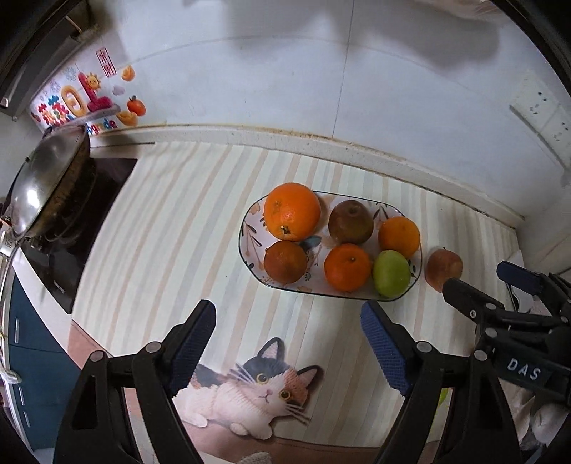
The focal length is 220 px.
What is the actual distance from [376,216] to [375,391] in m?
0.270

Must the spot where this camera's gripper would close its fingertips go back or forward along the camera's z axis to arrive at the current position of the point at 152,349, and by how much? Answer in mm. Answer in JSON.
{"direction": "back", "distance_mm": 62}

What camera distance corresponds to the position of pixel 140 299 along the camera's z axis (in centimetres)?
29.4

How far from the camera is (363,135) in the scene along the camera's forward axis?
1.081 ft

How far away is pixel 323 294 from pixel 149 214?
0.340 m

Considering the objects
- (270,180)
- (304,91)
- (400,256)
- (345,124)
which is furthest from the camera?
(270,180)

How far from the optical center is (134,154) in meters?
0.425

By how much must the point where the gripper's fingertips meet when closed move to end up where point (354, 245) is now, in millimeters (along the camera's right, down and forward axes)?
(88, -30, 142)

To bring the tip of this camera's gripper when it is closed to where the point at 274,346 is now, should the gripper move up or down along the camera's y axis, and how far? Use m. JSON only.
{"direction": "down", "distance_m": 0.106}

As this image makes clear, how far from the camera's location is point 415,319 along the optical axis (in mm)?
279

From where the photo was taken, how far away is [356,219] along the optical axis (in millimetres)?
274

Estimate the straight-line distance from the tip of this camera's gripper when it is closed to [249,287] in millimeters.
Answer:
184

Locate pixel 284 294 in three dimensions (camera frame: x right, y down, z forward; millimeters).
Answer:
(-3, 73, 300)

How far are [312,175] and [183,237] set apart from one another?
0.249 m

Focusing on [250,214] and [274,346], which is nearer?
[274,346]

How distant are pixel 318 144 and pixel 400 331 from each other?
1.166ft

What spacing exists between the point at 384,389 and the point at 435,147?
398mm

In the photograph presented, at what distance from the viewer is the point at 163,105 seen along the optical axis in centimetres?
34.2

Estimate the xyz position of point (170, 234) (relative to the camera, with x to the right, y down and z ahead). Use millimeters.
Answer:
(-200, -13, 338)

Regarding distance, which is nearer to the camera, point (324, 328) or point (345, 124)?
point (324, 328)

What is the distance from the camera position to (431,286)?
0.278 meters

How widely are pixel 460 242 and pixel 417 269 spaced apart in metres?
0.154

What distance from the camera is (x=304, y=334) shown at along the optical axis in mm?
278

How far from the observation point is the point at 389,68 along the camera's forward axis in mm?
201

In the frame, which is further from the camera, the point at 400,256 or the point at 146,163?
the point at 146,163

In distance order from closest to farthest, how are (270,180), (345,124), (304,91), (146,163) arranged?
1. (304,91)
2. (345,124)
3. (270,180)
4. (146,163)

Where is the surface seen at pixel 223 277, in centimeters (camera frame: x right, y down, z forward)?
(-9.3, 5.2, 31.0)
